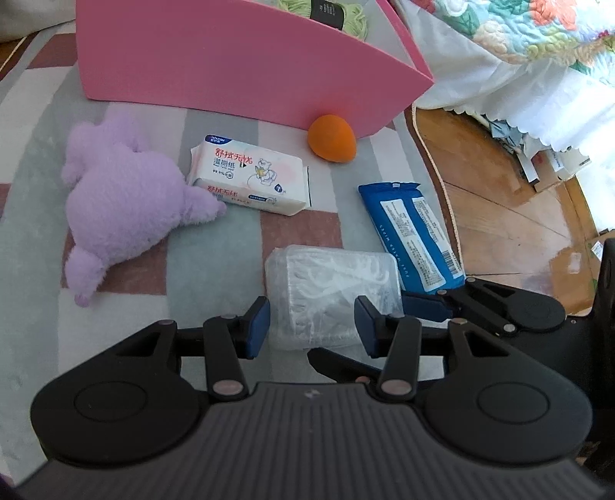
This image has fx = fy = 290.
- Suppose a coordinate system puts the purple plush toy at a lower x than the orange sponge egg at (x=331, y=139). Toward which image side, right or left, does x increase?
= right
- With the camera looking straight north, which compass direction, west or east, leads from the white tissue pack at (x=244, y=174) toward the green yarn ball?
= east
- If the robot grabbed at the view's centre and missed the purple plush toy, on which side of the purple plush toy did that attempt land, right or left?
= right
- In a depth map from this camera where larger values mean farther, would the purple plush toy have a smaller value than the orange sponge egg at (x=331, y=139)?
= yes
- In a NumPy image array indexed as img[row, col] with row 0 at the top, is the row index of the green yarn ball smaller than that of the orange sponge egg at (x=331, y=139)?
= yes
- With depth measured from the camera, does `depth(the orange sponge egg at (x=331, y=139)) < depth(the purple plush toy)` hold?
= no
